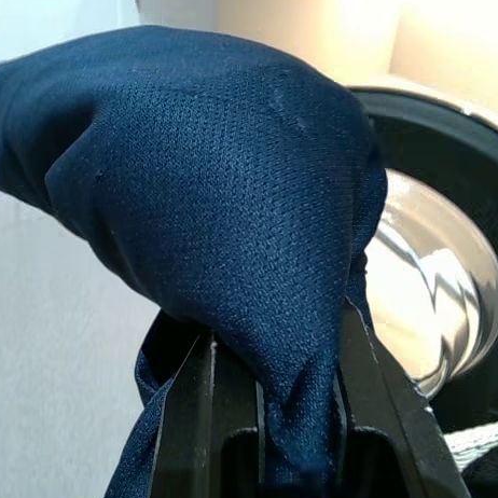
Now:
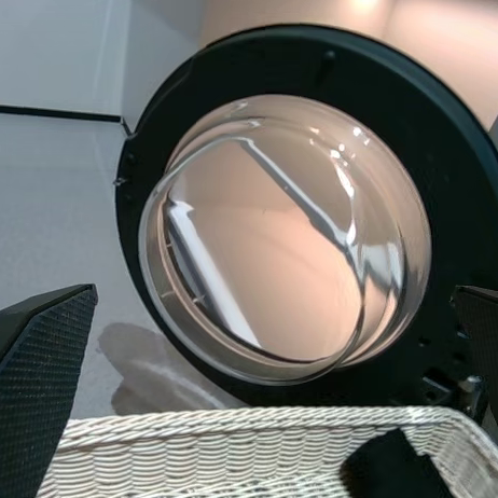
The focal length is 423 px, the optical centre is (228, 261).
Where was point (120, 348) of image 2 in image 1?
hidden
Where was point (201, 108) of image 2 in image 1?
hidden
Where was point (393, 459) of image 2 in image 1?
out of view
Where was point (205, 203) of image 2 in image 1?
hidden
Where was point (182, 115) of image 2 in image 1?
hidden
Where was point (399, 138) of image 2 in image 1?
[453, 188]
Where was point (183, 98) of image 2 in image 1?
hidden
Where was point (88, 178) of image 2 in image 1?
hidden
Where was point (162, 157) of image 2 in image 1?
hidden
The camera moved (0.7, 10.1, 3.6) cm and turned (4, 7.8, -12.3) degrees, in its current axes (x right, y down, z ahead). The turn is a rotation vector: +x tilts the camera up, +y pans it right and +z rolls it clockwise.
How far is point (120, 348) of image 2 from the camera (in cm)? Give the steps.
In image 1: hidden, so can't triangulate
Depth by eye: about 83.3 cm
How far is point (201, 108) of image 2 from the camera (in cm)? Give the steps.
In image 1: hidden, so can't triangulate
Depth by eye: about 42.2 cm
